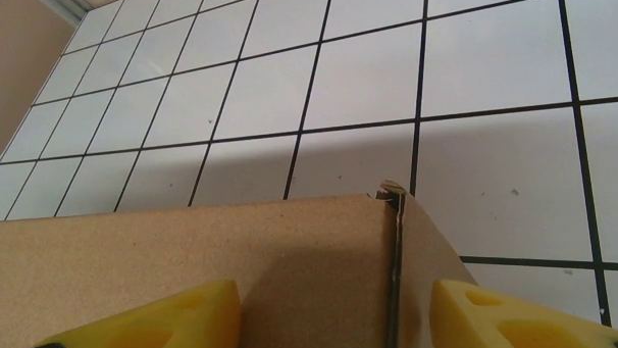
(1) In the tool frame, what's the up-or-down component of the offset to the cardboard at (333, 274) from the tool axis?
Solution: Up: 0.4 inches
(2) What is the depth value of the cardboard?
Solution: 3.5 inches
